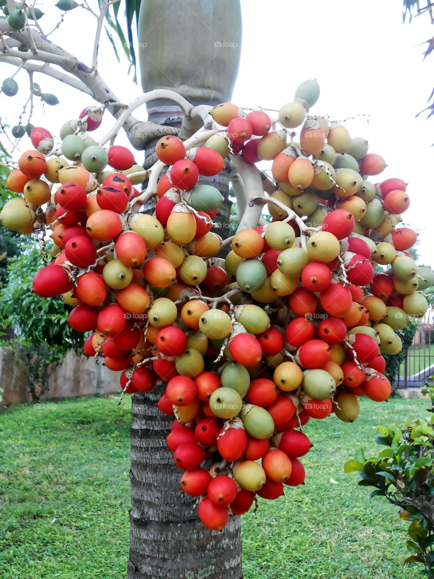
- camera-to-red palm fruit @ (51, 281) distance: 64.8 cm.
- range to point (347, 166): 75.1 cm.
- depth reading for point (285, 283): 66.0 cm.
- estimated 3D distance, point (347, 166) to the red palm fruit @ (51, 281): 30.6 cm.
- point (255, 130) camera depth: 71.7 cm.
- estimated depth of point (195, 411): 67.1 cm.
